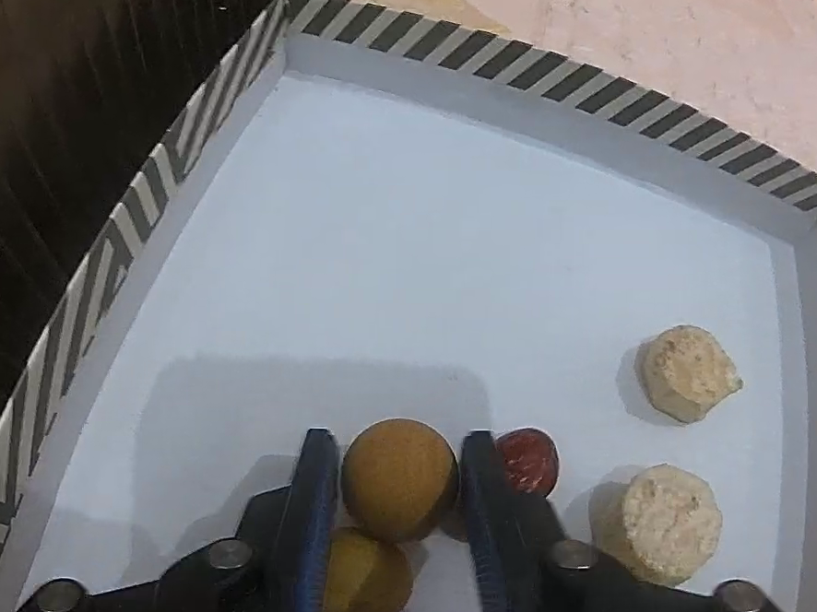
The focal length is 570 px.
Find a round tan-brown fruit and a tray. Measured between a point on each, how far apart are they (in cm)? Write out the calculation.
Round tan-brown fruit: pixel (399, 472), depth: about 10.6 cm
Tray: pixel (389, 214), depth: about 17.5 cm
Difference in the image plane: about 6.2 cm
Depth difference = 17.5 - 10.6 = 6.9 cm
Straight-line distance = sqrt(difference in the image plane^2 + depth difference^2) = sqrt(6.2^2 + 6.9^2) = 9.3 cm
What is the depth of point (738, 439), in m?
0.154
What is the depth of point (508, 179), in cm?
18.7
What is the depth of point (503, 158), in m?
0.191
